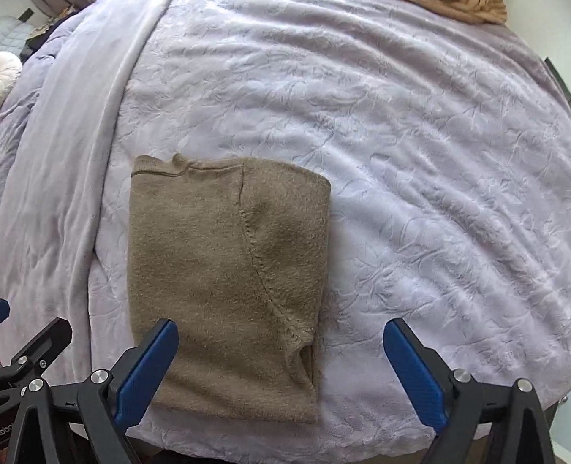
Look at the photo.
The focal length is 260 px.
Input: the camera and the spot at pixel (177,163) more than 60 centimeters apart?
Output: No
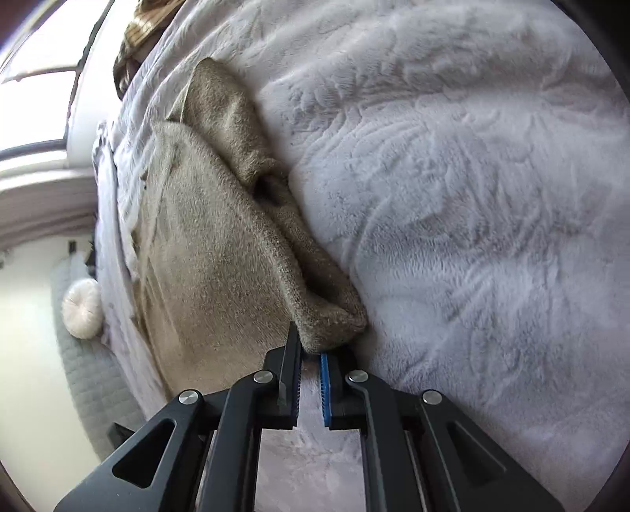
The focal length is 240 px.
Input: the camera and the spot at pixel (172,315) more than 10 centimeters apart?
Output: Yes
